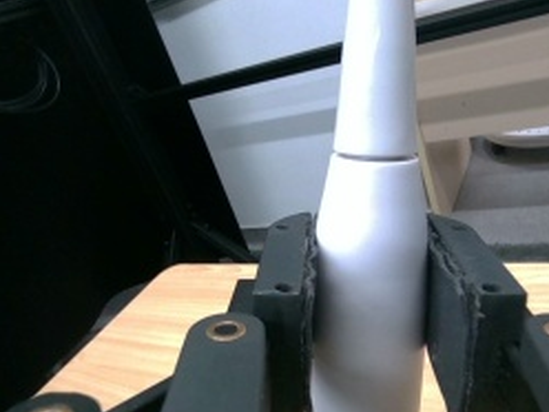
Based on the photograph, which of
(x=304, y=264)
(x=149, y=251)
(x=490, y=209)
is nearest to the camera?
(x=304, y=264)

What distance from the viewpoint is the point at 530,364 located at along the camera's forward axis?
64 millimetres

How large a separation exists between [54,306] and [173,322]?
96.7cm

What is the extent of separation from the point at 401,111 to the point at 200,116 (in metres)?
1.623

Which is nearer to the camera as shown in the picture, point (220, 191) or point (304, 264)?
point (304, 264)

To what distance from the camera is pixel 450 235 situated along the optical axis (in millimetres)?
91

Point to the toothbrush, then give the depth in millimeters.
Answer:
[370,233], 88 millimeters

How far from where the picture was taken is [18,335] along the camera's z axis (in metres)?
1.259

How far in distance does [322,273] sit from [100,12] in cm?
154.3

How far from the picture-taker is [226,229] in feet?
5.582

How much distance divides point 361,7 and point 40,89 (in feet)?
4.769

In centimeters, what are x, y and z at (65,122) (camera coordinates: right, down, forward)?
(-58.2, -23.2, 142.2)

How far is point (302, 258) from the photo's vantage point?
3.37 inches

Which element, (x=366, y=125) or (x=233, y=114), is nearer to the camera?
(x=366, y=125)

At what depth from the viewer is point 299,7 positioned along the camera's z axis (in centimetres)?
142.0

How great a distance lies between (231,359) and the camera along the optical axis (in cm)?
6.5

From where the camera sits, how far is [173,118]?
5.019 ft

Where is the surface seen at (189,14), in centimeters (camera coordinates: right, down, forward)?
(-26.5, -60.8, 158.3)
